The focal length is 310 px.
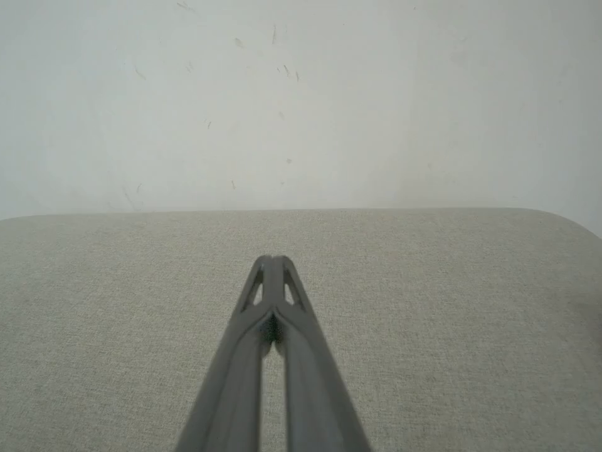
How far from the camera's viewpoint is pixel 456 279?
0.324 m

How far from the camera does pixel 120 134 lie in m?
0.633

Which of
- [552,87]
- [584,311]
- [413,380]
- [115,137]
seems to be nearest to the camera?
[413,380]

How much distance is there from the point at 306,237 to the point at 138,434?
0.279 m

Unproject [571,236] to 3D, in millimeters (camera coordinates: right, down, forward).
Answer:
(342, 14, 403)

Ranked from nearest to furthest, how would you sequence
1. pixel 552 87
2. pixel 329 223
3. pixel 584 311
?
pixel 584 311
pixel 329 223
pixel 552 87

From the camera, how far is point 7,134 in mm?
655

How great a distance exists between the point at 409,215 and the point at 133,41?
0.564 meters

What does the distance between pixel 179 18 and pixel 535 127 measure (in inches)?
25.16

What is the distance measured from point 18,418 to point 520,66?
0.765 m

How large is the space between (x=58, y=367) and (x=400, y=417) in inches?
10.75

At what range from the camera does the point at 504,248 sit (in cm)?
37.7

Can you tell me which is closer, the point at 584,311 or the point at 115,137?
the point at 584,311

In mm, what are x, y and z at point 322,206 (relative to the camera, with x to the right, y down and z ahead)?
(46, -40, 664)

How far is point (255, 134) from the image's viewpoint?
608 mm

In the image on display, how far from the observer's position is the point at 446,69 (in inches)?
21.08

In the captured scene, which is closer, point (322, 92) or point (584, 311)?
point (584, 311)

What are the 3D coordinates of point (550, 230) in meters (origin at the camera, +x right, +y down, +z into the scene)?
(0.326, 0.007, 0.420)

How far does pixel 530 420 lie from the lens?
0.196m

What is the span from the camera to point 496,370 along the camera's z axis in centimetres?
22.8

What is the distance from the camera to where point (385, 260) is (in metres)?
0.355

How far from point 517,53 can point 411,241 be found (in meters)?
0.376

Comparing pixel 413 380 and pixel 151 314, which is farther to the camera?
pixel 151 314
